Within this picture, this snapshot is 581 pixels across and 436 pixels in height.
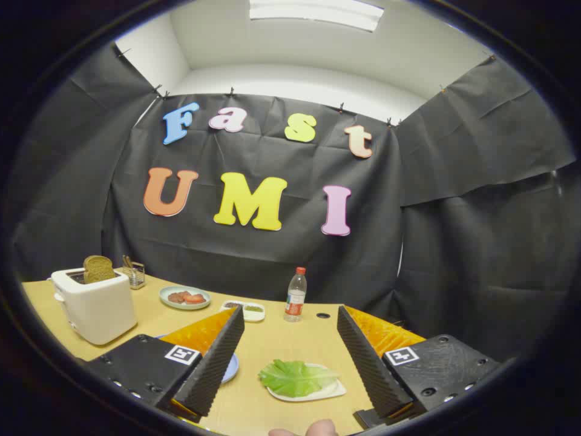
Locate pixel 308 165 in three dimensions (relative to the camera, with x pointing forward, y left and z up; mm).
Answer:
(1086, -101, 351)

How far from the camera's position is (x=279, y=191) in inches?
41.16

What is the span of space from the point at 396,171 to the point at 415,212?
0.34 m

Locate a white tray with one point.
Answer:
[330, 392]

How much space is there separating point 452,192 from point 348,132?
77.5 cm

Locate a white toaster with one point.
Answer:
(94, 306)

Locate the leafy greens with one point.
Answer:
[297, 376]

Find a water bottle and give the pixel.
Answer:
(295, 295)

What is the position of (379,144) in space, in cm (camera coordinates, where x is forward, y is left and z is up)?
(111.0, -58.0, 56.4)

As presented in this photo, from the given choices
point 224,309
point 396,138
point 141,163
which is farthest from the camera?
point 396,138

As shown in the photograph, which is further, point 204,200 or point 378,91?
point 378,91

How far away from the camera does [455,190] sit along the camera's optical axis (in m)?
0.64

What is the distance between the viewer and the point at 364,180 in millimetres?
1062

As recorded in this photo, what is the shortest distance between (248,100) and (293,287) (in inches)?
51.17

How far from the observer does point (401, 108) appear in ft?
3.87

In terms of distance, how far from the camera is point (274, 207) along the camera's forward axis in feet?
3.38

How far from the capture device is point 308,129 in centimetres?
110.4

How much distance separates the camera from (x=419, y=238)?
2.837ft

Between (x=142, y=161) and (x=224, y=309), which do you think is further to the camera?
(x=142, y=161)

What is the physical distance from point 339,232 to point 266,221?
39.8 cm

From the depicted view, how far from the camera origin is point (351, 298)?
979 millimetres

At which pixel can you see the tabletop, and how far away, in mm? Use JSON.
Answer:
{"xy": [270, 351], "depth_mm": 392}
